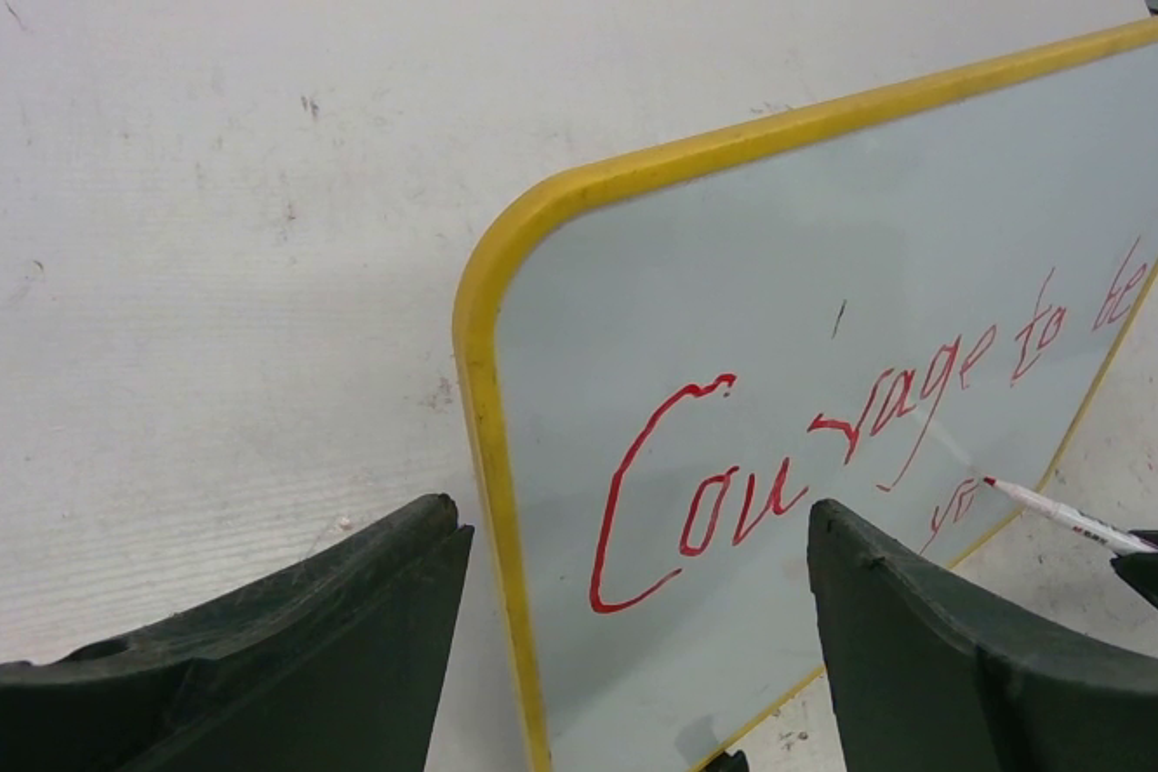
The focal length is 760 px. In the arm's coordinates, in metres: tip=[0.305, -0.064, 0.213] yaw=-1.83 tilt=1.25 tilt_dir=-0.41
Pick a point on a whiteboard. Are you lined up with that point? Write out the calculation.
Whiteboard: at (797, 308)
Spot straight below the gripper: (575, 540)
Offset right in the picture ≈ 0.043 m
Offset up in the picture ≈ 0.056 m
Picture right, in the arm's axes = (cos(yaw), sin(yaw)) = (cos(-1.83), sin(-1.83)) = (-0.256, -0.967)
Picture up, in the arm's axes = (-sin(yaw), cos(yaw)) = (0.967, -0.256)
Move = offset right · picture right + offset up · picture up = 0.043 · (-0.256, -0.967) + 0.056 · (0.967, -0.256) = (0.043, -0.056) m
Target = tip + move = (0.305, -0.064) + (0.043, -0.056) = (0.348, -0.120) m
Length of the move = √(0.043² + (-0.056)²) = 0.071 m
Lined up (within 0.02 m)? 0.071 ≥ 0.02, so no
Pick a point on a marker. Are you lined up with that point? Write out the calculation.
Marker: at (1092, 529)
Spot straight below the gripper: (575, 540)
Offset right in the picture ≈ 0.263 m
Offset up in the picture ≈ 0.037 m
Picture right, in the arm's axes = (cos(yaw), sin(yaw)) = (cos(-1.83), sin(-1.83)) = (-0.256, -0.967)
Picture up, in the arm's axes = (-sin(yaw), cos(yaw)) = (0.967, -0.256)
Move = offset right · picture right + offset up · picture up = 0.263 · (-0.256, -0.967) + 0.037 · (0.967, -0.256) = (-0.032, -0.264) m
Target = tip + move = (0.305, -0.064) + (-0.032, -0.264) = (0.273, -0.328) m
Length of the move = √((-0.032)² + (-0.264)²) = 0.266 m
Lined up (within 0.02 m)? 0.266 ≥ 0.02, so no
